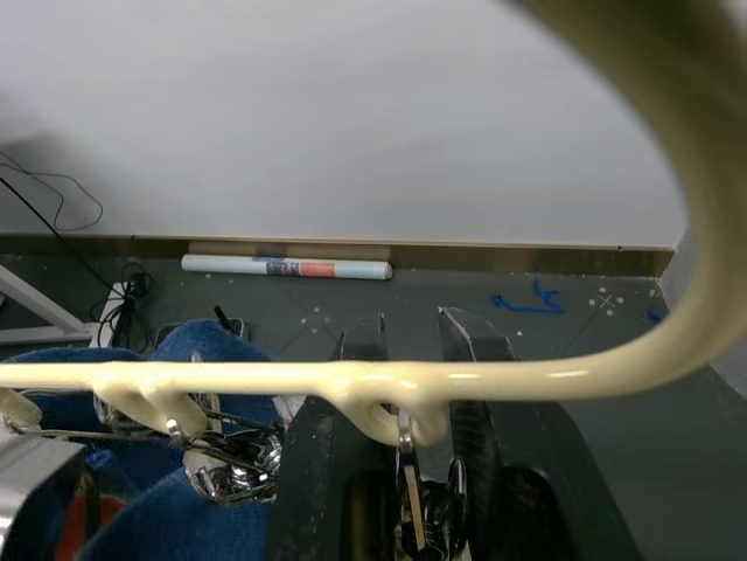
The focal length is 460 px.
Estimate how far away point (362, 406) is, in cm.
6.3
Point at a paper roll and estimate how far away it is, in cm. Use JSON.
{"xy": [285, 267], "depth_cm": 125.2}
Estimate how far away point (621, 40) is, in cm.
9.9
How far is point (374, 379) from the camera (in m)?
0.063
